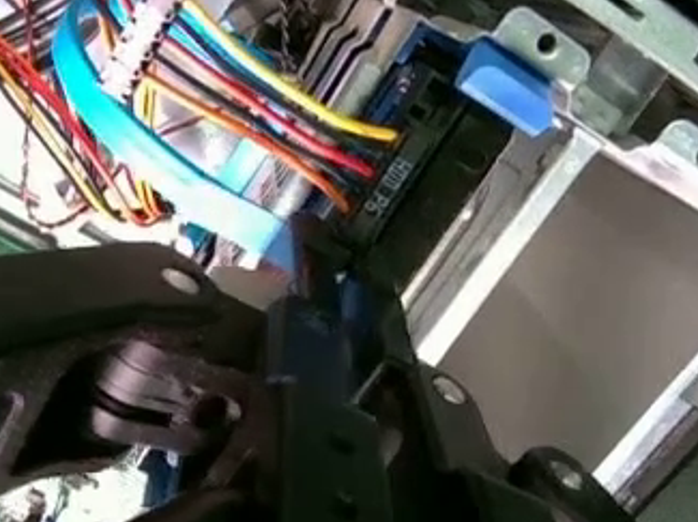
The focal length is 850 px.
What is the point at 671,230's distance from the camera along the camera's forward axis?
0.713 ft

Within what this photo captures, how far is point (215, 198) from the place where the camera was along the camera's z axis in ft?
0.481

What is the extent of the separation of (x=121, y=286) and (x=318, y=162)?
0.185 feet

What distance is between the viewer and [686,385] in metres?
0.161

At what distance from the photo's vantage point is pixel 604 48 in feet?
0.500

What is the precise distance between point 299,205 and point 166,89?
1.29 inches

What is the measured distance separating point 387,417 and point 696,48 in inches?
2.95

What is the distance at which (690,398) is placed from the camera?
0.161 meters

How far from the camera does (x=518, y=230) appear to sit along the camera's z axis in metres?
0.161

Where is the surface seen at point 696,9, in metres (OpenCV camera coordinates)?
(0.052, -0.038, 0.137)

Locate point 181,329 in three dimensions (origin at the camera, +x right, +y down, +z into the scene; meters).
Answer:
(-0.022, 0.009, 0.107)

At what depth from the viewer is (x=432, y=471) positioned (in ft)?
0.354

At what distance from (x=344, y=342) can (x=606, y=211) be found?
0.157 metres

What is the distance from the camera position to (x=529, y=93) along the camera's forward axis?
0.145 metres

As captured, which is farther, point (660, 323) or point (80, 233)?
point (80, 233)

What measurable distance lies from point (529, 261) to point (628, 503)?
0.136 metres

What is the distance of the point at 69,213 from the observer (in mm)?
283

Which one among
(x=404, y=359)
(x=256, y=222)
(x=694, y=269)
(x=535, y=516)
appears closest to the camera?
(x=535, y=516)

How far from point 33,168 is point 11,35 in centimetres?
6.9

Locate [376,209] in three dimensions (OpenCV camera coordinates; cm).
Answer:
(0.5, -0.9, 15.3)

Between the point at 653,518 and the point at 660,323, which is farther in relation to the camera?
the point at 660,323

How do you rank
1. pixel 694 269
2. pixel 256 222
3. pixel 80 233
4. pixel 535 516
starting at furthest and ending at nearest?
pixel 80 233 > pixel 694 269 > pixel 256 222 > pixel 535 516

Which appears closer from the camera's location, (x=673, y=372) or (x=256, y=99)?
(x=256, y=99)
